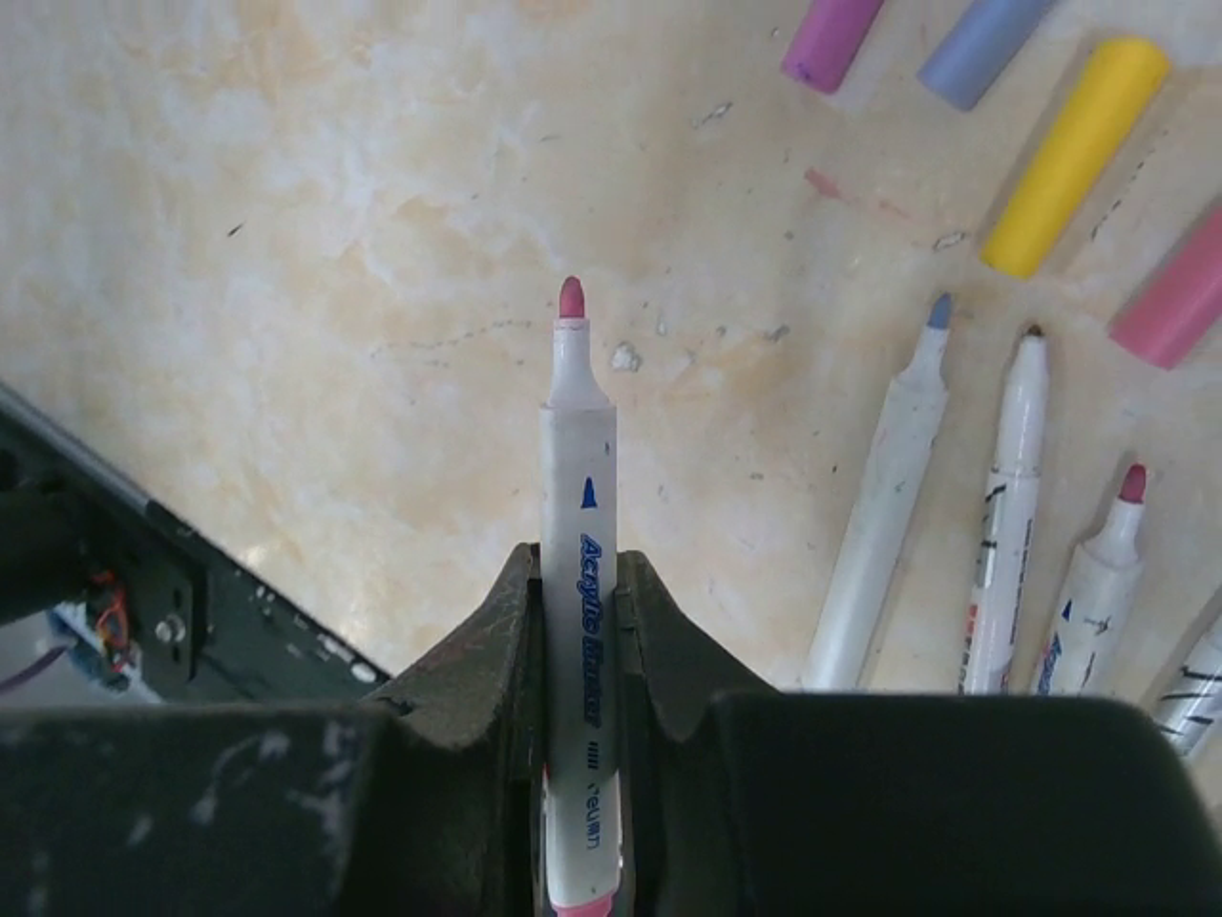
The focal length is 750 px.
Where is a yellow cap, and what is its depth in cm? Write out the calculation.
Pixel: (1127, 71)
Endpoints: (1047, 137), (1099, 173)
Size in pixels = √((1099 - 1047)² + (173 - 137)²) = 63 px
Physical size ≈ 1.1 cm
Depth = focal length × physical size / size in pixels = 750 × 1.1 / 63 = 13.1 cm
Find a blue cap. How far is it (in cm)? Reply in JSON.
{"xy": [990, 33], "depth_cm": 13.8}
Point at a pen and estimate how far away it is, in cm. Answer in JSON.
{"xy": [1012, 495], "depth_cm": 15.9}
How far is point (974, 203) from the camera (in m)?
0.155
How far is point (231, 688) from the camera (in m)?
0.360
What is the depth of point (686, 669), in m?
0.089
